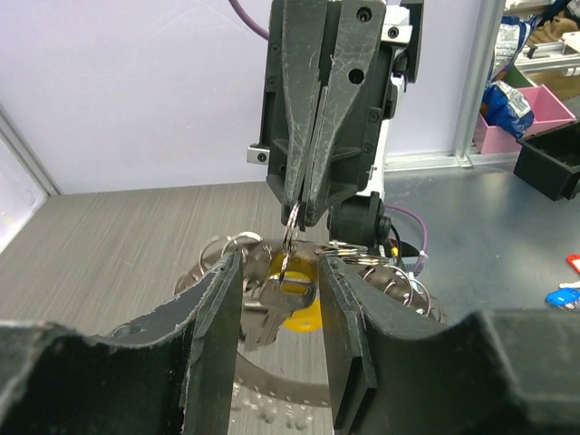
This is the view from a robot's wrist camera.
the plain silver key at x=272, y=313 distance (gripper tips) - 2.7 cm
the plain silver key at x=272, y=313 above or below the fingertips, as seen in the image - below
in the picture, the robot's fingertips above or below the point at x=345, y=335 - above
